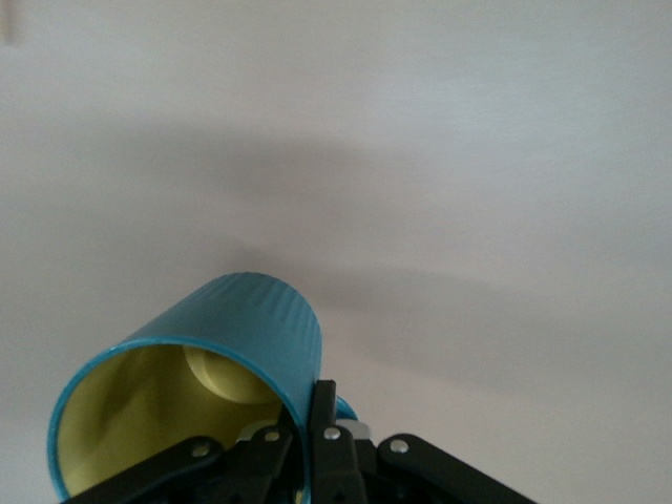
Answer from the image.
(1) Tell me the distance from the viewpoint to the cup at <253, 327>. Answer in mm.
Solution: 144mm.
(2) Straight-line distance, point <522, 142> to the cup at <253, 327> in mm?
Solution: 213mm.
(3) Judge whether point <153, 92> lies more than 200mm away from the camera.
Solution: Yep.
(4) camera to point <200, 316> longer than camera to point <554, 71>?
Solution: Nope.
(5) Camera-to-point <299, 386> range in mm?
Solution: 139mm.
(6) Does point <623, 424> sit beyond the 800mm mark from the camera?
Solution: Nope.
(7) Say the depth of point <522, 142>. Answer in mm.
Solution: 261mm.
